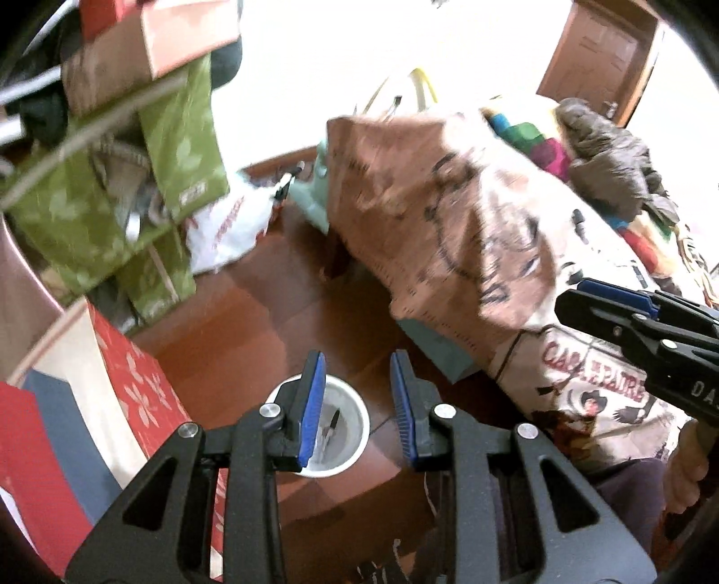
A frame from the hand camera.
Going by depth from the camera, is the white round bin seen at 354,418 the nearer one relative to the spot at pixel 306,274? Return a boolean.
True
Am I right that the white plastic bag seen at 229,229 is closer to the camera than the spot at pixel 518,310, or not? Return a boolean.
False
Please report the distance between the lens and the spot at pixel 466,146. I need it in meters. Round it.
0.37m.
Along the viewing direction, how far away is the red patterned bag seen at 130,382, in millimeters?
315mm.
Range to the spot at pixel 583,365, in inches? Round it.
12in.
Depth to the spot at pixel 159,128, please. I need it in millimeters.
274mm.
